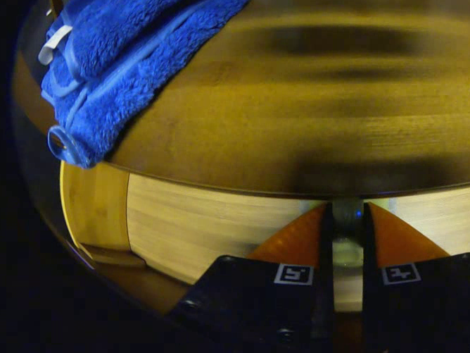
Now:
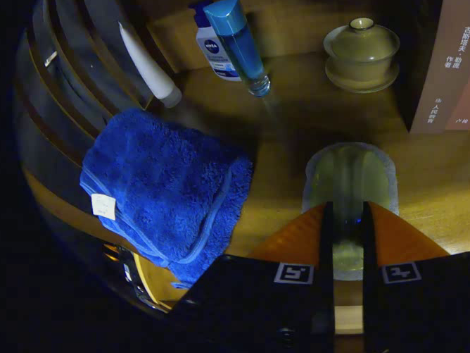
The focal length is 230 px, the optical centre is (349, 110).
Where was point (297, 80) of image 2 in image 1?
out of view
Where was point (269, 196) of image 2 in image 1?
[270, 14]
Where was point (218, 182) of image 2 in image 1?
out of view
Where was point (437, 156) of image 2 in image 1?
out of view
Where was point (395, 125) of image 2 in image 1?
out of view
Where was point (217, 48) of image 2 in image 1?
out of view
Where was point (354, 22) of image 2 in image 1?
out of view
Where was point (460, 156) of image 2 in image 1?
out of view
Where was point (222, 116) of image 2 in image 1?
out of view
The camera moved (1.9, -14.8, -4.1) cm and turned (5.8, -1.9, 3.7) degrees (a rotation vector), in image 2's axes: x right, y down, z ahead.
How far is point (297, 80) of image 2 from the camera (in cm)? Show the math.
Match in image 1: out of view, so can't triangulate
Depth ≈ 29.0 cm
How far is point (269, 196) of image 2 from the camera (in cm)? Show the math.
Match in image 1: (270, 14)
Lens distortion: too large to triangulate
Depth ≈ 18.9 cm
